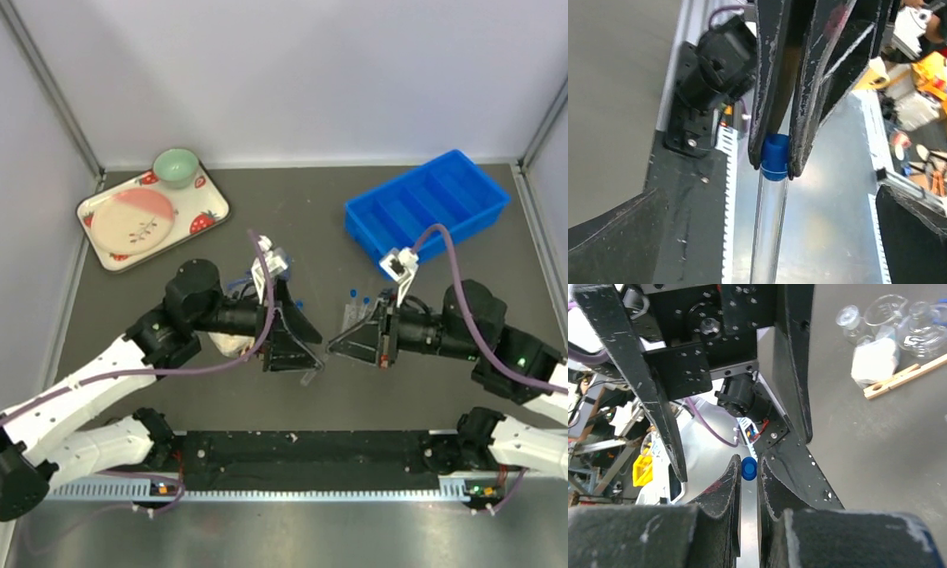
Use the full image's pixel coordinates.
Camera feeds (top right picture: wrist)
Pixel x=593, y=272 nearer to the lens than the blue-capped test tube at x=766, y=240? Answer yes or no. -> Yes.
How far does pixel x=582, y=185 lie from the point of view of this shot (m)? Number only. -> 0.386
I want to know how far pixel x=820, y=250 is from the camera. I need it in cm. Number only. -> 58.0
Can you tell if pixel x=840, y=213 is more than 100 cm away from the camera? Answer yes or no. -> No.
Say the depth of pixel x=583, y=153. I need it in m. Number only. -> 0.403
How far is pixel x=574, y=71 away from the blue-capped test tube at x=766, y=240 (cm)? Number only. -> 38.6
